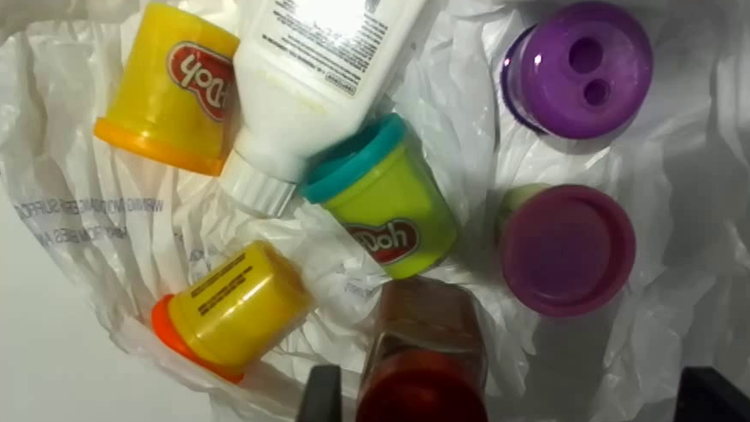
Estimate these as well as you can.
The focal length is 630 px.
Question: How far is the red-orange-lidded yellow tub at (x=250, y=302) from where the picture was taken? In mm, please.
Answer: Around 265 mm.

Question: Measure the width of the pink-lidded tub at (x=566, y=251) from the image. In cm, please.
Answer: Around 5.3 cm.

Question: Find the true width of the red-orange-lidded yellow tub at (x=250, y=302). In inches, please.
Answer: Around 1.7 in.

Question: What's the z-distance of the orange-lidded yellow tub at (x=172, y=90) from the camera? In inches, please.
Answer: Around 9.4 in.

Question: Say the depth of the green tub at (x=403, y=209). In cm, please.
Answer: Around 25.1 cm.

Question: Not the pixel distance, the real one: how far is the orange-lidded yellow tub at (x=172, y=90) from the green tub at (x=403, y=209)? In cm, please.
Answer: Around 9.9 cm.

